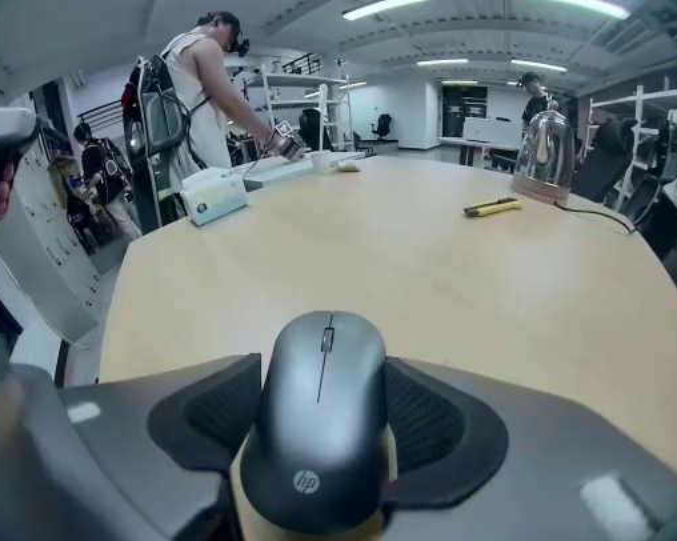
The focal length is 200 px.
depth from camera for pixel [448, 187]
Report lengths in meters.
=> 0.423 m
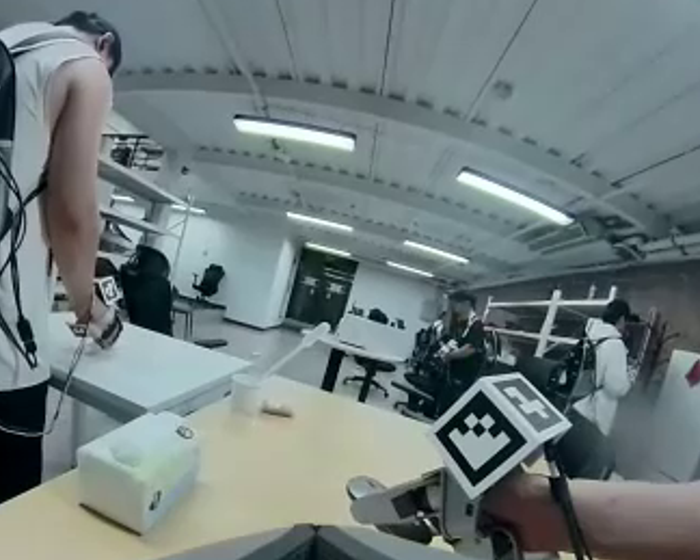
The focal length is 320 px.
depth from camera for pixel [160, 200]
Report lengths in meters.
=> 3.571 m
